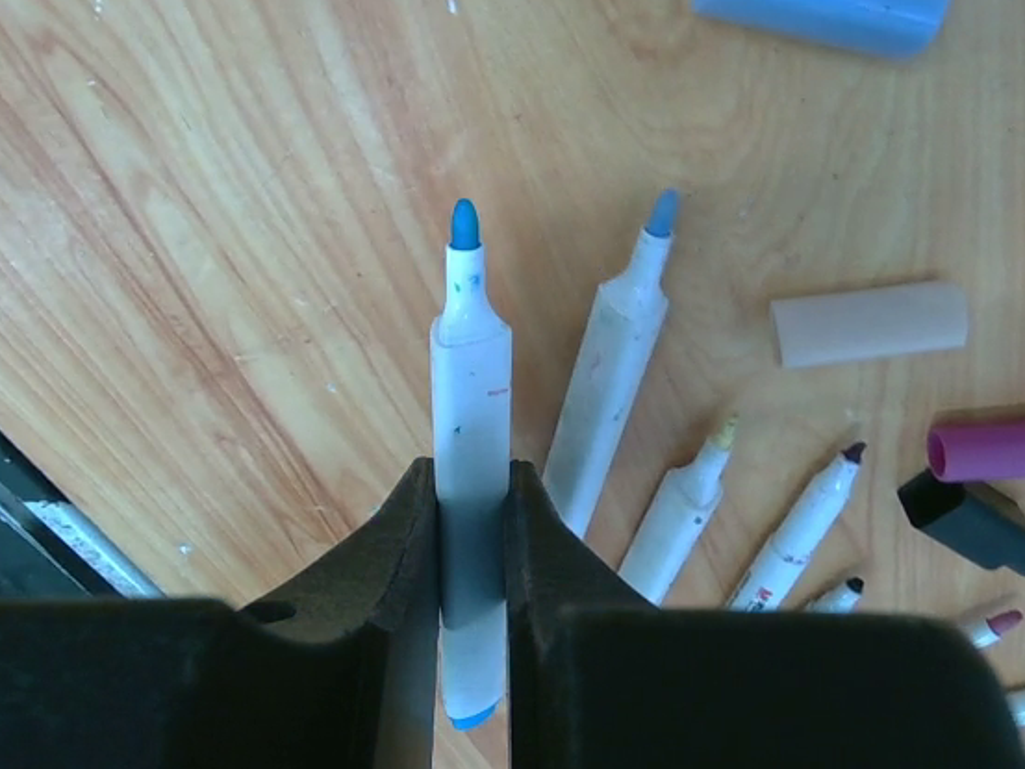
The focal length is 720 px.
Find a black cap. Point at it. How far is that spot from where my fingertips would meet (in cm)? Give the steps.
Where the fingertips would meet: pixel (476, 481), depth ≈ 14.9 cm
Black cap: pixel (972, 519), depth ≈ 14.4 cm
Forward = object depth - fingertip depth = 14.4 - 14.9 = -0.5 cm
Right of the fingertips ≈ 10.0 cm
Down from the fingertips ≈ 0.7 cm
Straight-line distance = √(forward² + right² + down²) = √((-0.5)² + 10.0² + 0.7²) = 10.0 cm
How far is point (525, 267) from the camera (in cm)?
13.1
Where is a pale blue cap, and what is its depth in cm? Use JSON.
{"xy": [870, 0], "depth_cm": 9.1}
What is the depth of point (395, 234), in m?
0.129
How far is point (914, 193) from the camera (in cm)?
11.6
